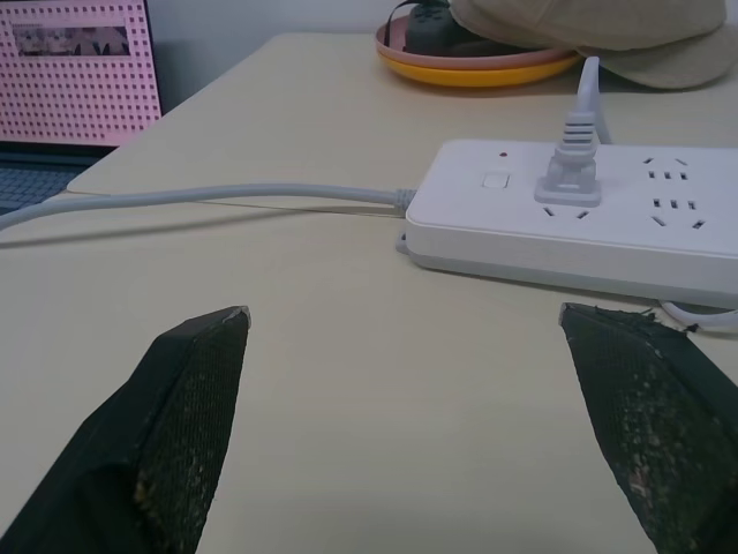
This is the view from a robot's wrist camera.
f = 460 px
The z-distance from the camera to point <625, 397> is 76 mm.
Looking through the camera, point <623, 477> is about 77 mm away.
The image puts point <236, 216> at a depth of 279 mm.
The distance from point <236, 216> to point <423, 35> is 270 mm.
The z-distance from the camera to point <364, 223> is 264 mm.
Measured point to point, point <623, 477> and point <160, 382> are 77 mm apart.
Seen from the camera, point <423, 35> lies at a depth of 421 mm.
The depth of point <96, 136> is 837 mm.
